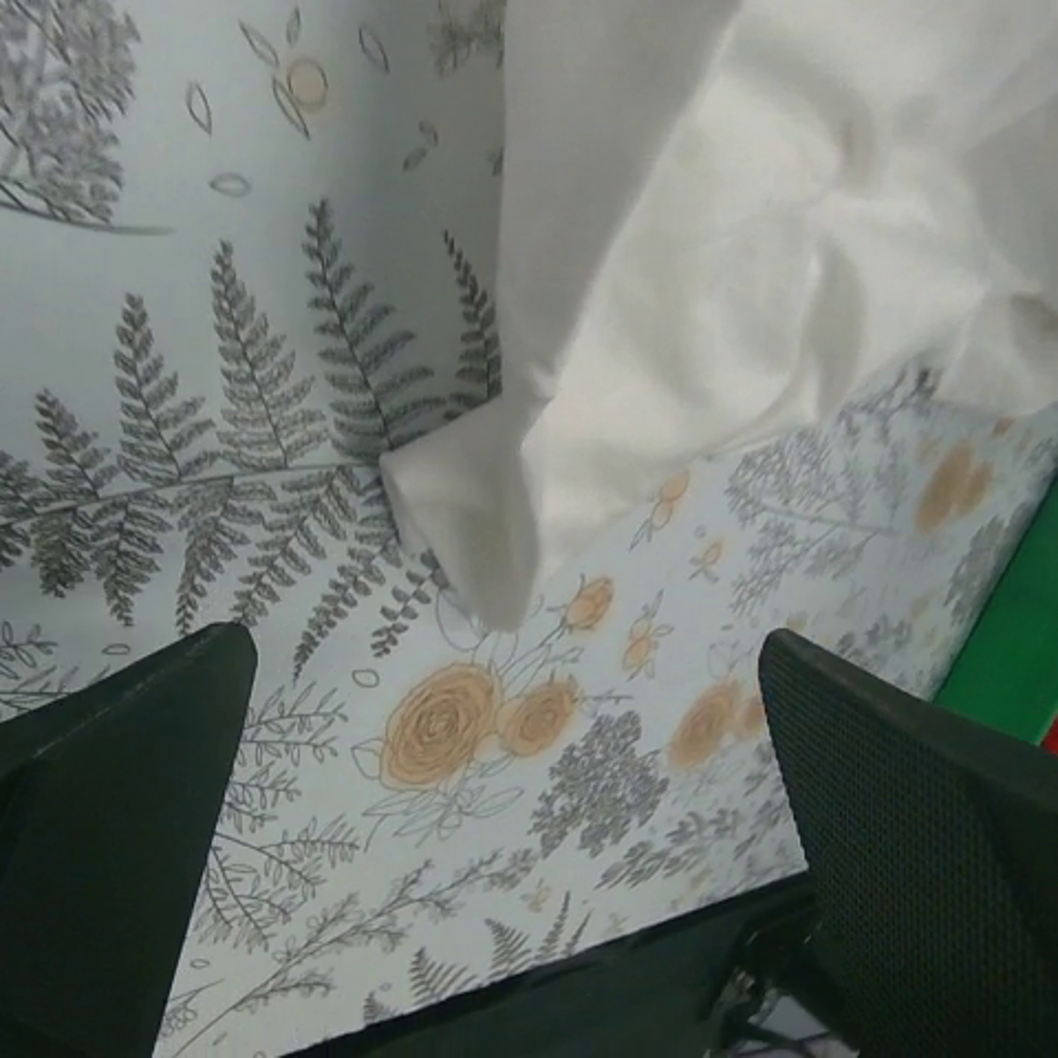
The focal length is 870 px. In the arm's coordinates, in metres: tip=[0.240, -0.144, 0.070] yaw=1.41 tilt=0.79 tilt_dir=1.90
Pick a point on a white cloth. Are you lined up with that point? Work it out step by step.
White cloth: pixel (772, 199)
Going straight down, the gripper lands at: (331, 524)
Gap right in the image ≈ 0.083 m
Gap up in the image ≈ 0.062 m
Image right, in the arm's axes = (cos(yaw), sin(yaw)) = (cos(1.41), sin(1.41)) = (0.160, 0.987)
Image up, in the arm's axes = (-sin(yaw), cos(yaw)) = (-0.987, 0.160)
Move = gap right · image right + gap up · image up = 0.083 · (0.160, 0.987) + 0.062 · (-0.987, 0.160) = (-0.048, 0.092) m
Goal = tip + move = (0.240, -0.144) + (-0.048, 0.092) = (0.192, -0.052) m
Length of the move = √((-0.048)² + 0.092²) = 0.104 m
Lined up (within 0.02 m)? 0.104 ≥ 0.02, so no
